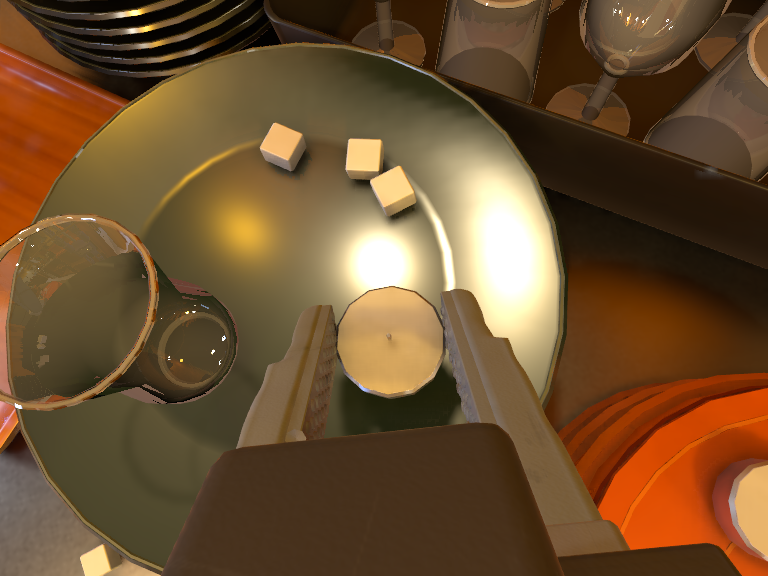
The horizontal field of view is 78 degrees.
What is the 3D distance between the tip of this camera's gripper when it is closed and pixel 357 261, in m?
0.06

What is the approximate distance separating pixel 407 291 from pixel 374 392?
0.04 meters

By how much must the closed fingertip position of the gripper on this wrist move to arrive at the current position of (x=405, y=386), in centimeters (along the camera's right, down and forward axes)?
(0.5, 2.1, -1.4)

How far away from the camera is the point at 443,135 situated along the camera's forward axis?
227mm

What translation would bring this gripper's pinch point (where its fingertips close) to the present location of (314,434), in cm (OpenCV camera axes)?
(-1.8, 2.4, -5.5)

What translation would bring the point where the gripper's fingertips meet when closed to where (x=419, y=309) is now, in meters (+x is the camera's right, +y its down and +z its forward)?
(0.010, -0.004, -0.008)

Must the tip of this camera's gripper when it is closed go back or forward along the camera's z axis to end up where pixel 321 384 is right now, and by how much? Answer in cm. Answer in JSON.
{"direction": "back", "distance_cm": 4.1}

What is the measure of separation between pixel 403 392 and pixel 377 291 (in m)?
0.04

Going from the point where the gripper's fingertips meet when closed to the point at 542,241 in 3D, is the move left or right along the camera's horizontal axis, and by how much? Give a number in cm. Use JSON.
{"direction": "right", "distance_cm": 6.7}

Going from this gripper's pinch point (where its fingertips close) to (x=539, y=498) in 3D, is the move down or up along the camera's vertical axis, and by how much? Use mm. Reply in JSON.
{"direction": "down", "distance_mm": 23}

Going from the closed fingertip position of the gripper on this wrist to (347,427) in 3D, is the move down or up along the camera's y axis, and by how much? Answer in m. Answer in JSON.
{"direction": "down", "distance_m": 0.048}

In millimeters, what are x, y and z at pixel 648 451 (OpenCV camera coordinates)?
(114, 70, 205)

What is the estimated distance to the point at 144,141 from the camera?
23.8cm

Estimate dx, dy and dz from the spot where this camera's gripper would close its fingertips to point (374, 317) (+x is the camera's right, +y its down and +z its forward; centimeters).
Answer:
(-0.5, -0.1, -0.7)

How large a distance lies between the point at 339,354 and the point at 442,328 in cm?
3.5

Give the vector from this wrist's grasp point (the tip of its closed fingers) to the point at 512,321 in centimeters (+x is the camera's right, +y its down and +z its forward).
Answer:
(5.2, 0.3, 3.2)

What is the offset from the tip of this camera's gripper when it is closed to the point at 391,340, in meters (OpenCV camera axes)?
(0.001, 0.006, -0.010)

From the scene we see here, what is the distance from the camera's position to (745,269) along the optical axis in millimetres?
314

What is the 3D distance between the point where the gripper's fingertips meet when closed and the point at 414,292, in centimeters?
1.4

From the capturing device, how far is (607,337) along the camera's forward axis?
30.8 centimetres
